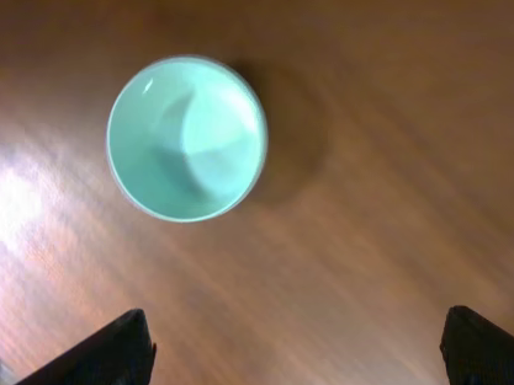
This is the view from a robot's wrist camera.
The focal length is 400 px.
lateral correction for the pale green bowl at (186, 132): left
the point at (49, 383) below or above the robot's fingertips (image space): below
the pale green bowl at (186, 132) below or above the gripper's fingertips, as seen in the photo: above
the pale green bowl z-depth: 339 mm
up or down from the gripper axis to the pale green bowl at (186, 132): down
